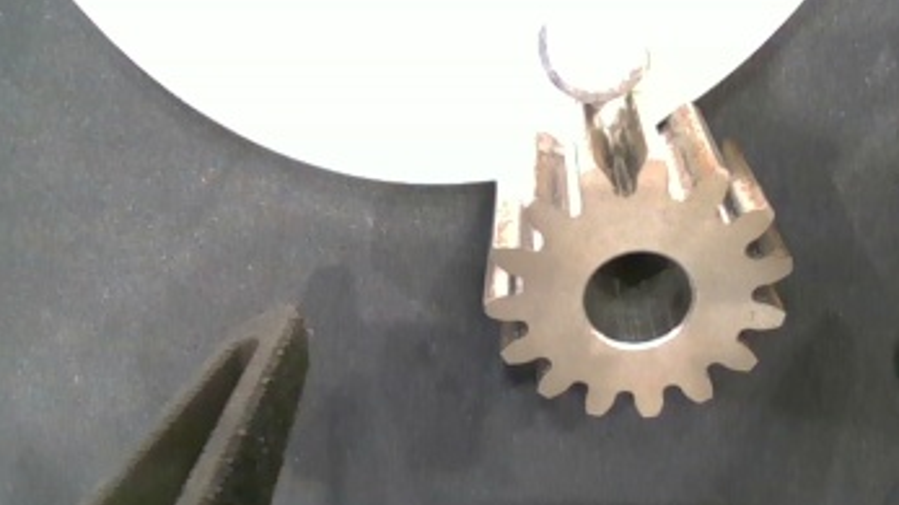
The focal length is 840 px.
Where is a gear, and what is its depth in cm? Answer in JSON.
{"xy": [630, 280], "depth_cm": 14.5}
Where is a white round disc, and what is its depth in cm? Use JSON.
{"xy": [332, 19], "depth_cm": 12.9}
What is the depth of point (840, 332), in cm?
14.6
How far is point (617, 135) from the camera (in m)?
0.121
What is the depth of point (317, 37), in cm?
13.1
